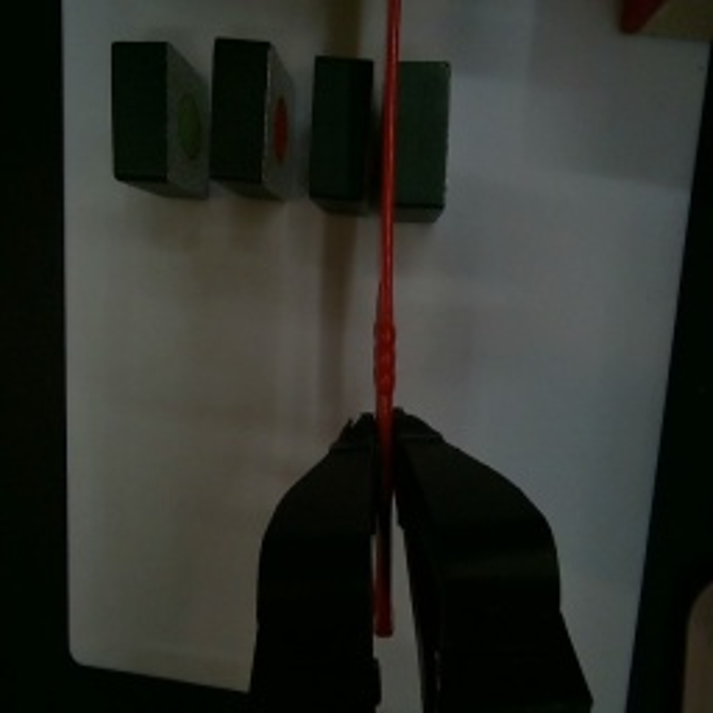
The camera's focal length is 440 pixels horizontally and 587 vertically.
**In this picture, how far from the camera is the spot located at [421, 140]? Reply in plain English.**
Close to 5.9in.

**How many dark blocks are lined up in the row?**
Four blocks

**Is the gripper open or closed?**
Closed around a thin red stick

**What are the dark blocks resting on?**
The dark blocks are on a white board.

